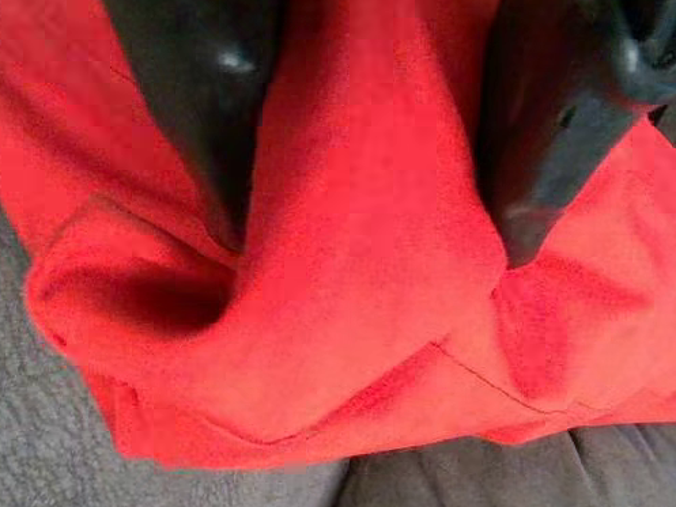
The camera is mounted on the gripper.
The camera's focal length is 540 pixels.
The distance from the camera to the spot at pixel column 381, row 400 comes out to 3 inches.
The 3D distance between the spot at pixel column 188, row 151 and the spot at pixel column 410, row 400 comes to 2 inches.
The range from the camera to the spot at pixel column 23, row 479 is 5 inches.
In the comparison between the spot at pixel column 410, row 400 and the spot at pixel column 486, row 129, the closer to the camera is the spot at pixel column 486, row 129.
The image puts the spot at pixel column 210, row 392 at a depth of 3 inches.
